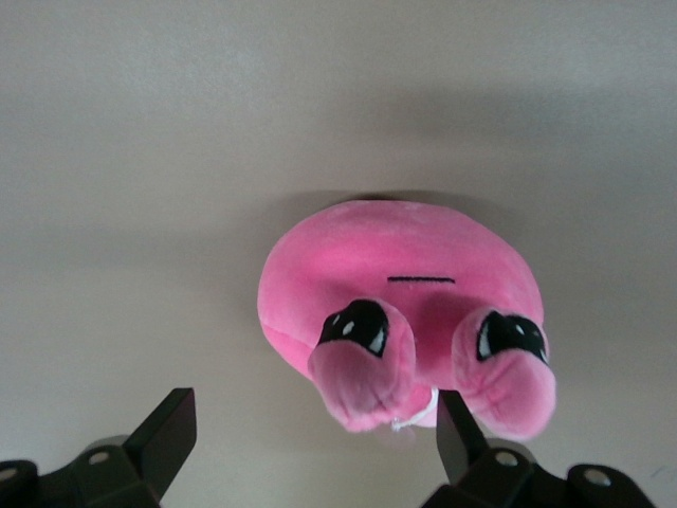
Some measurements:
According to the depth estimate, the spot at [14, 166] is 31.9 cm from the camera.
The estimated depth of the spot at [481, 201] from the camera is 32.8 cm.
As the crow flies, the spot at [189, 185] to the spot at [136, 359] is 18.4 cm.
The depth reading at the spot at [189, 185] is 32.4 cm.
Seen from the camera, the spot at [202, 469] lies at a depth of 44.6 cm.
